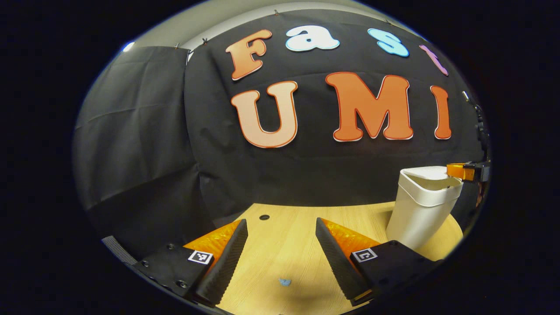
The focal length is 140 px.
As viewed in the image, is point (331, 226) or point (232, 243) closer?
point (232, 243)

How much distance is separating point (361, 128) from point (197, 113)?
2.324ft

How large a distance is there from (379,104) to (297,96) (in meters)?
0.301

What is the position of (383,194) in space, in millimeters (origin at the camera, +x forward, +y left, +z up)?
(461, -440, -164)

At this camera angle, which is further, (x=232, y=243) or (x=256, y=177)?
(x=256, y=177)

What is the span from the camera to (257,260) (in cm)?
31.8

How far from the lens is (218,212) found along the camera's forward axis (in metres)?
0.655

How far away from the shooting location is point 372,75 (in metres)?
0.328

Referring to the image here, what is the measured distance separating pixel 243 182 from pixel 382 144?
63.2 centimetres

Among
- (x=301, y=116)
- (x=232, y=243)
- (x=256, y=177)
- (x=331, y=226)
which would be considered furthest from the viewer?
(x=256, y=177)

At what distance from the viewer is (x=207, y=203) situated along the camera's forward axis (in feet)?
2.090

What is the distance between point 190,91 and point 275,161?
59.9 centimetres

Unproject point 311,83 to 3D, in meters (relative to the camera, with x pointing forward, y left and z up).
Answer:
(0.427, -0.113, 0.316)

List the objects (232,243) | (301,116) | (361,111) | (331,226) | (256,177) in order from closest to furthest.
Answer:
(232,243)
(331,226)
(361,111)
(301,116)
(256,177)

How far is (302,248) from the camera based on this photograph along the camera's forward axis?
35.5 cm

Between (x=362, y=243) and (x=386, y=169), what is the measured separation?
0.491 meters

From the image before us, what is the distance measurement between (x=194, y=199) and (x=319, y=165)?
0.607 metres

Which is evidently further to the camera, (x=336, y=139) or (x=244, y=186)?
(x=244, y=186)

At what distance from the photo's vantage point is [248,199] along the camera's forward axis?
0.683 m

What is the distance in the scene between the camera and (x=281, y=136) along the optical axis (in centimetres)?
52.9

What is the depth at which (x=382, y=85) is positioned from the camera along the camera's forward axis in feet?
1.072

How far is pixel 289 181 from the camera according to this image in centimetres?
58.1

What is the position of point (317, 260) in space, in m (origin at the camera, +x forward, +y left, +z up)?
(0.295, -0.107, -0.324)
